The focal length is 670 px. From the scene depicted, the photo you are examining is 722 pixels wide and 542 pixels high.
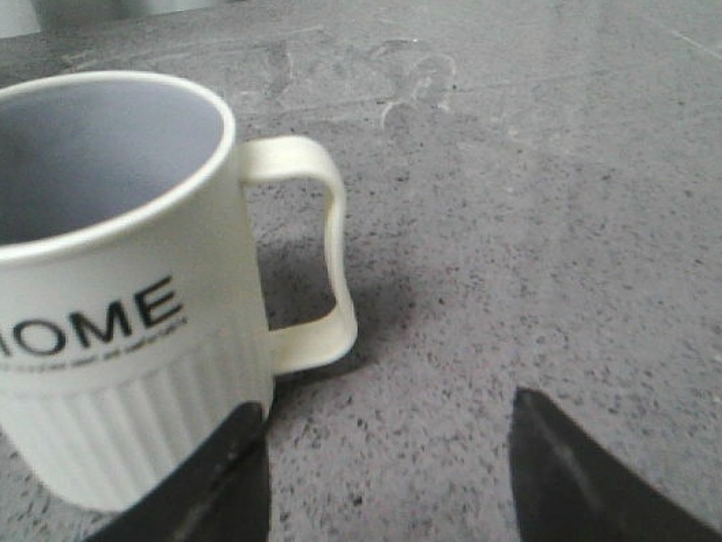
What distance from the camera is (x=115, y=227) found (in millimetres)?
136

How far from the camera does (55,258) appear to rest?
0.133 metres

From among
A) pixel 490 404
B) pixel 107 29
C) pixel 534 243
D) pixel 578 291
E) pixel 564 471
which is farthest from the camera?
pixel 107 29

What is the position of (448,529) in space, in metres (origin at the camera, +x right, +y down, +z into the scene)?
(0.024, 0.071, 0.186)

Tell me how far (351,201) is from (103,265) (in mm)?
180

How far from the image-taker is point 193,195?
0.147 m

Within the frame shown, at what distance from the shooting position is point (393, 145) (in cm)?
34.6

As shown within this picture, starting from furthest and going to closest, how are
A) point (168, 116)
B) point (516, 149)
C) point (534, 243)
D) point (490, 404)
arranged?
point (516, 149) > point (534, 243) > point (490, 404) > point (168, 116)

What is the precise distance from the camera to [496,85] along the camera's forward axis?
0.393 m

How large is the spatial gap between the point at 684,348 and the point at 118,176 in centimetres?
19.5

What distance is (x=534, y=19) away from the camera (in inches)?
18.42

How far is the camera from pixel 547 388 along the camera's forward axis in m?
0.221

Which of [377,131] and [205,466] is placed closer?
[205,466]

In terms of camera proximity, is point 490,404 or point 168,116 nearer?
point 168,116

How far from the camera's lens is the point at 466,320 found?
9.74 inches

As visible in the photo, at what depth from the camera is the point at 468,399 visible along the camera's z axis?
0.720ft

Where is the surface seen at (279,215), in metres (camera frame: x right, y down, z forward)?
(-0.037, -0.025, 0.303)

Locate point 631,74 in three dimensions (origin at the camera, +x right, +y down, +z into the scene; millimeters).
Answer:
(161, -117, 397)

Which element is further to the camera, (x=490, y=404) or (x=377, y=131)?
(x=377, y=131)

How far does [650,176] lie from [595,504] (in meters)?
0.270

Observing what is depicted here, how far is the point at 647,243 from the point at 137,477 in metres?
0.212

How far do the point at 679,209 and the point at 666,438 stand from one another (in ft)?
0.416

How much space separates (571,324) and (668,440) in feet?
0.175
